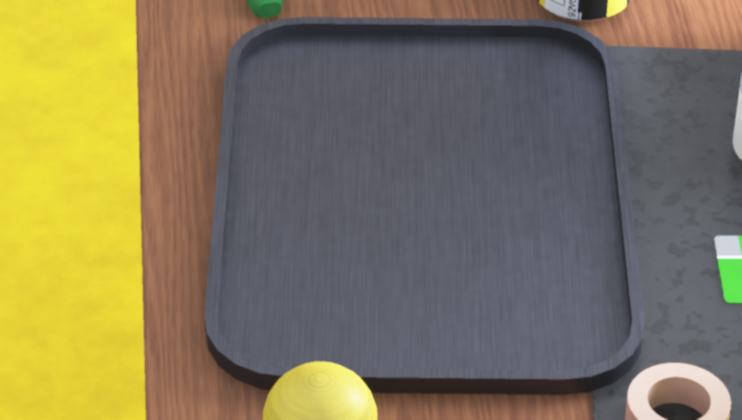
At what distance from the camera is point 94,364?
210.4 centimetres

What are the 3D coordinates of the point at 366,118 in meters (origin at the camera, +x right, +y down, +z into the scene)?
(-0.003, -0.053, 1.405)

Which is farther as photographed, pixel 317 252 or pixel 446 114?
pixel 446 114

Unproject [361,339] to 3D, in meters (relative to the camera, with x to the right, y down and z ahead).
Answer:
(-0.005, 0.068, 1.267)

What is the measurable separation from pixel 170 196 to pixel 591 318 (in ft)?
0.83

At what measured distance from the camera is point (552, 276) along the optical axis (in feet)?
4.28

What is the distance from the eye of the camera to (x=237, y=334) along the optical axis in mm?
1269

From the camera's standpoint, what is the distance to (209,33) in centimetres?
147.5

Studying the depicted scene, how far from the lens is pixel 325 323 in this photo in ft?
4.19

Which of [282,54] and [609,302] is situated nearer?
[609,302]

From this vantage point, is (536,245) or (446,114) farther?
(446,114)

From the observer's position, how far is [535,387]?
1238 millimetres

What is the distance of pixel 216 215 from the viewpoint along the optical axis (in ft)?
4.36

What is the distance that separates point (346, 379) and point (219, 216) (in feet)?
0.60

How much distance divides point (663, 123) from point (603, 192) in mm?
77

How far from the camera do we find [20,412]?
6.758 ft

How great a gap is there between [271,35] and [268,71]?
0.03 meters
